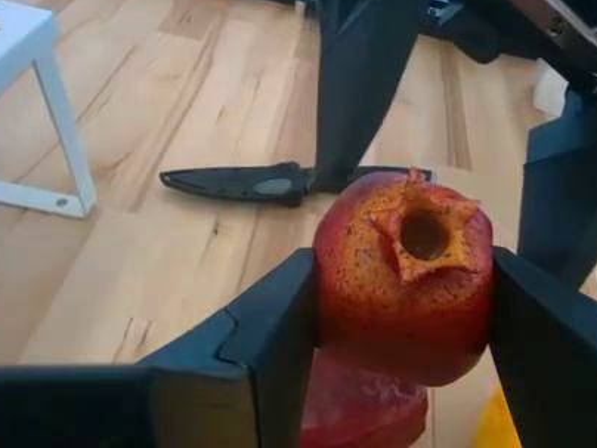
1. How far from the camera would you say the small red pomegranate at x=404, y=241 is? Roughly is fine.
Looks like 10 centimeters.
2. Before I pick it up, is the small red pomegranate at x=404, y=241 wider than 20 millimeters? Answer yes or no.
Yes.
